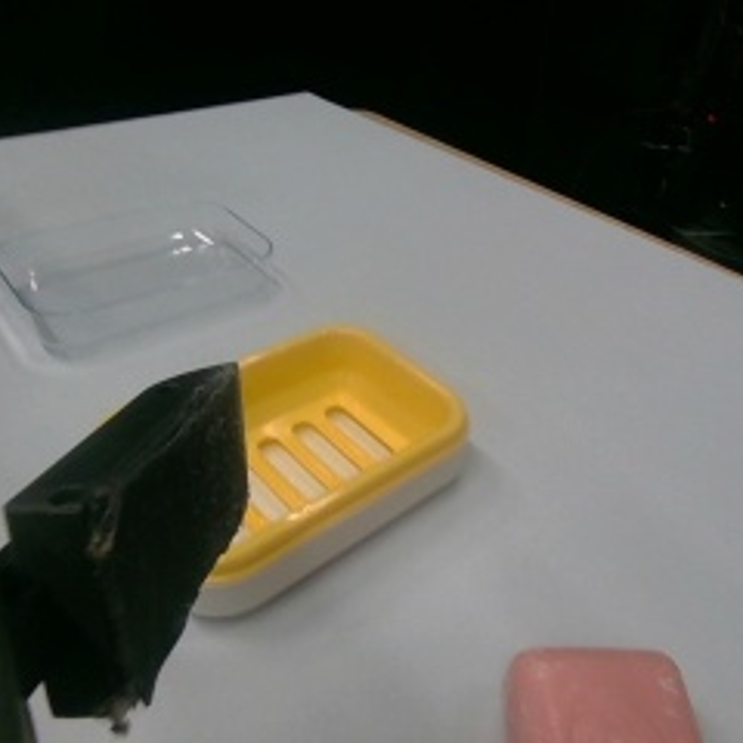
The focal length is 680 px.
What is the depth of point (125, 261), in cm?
41.6
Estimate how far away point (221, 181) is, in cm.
52.9
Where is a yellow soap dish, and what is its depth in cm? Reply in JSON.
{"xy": [357, 425], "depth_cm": 30.5}
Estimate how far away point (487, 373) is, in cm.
36.1
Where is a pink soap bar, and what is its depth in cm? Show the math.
Location: (589, 695)
Edge pixels: (509, 695), (685, 695)
Apparent size = 685 - 509 = 176 px
Actual size ≈ 5.1 cm
Distance = focal length · actual size / apparent size = 680 · 5.1 / 176 = 19.7 cm
